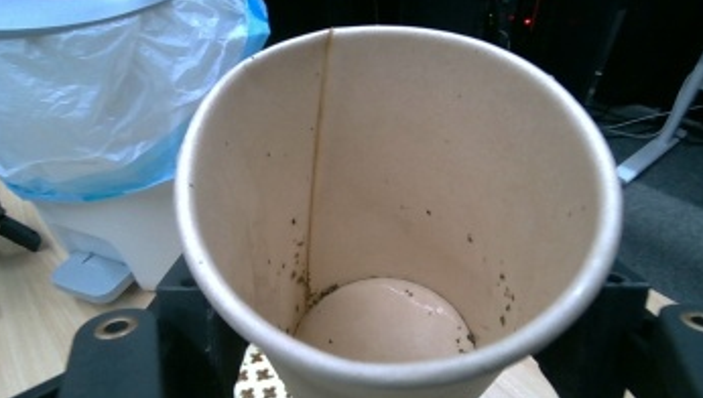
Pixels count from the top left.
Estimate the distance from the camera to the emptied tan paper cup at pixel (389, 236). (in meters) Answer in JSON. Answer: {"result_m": 0.153}
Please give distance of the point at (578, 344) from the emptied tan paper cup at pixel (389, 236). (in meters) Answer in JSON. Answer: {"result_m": 0.082}
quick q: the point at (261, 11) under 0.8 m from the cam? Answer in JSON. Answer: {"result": true}
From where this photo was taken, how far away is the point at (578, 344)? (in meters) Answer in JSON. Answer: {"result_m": 0.076}
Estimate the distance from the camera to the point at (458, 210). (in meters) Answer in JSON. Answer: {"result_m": 0.121}
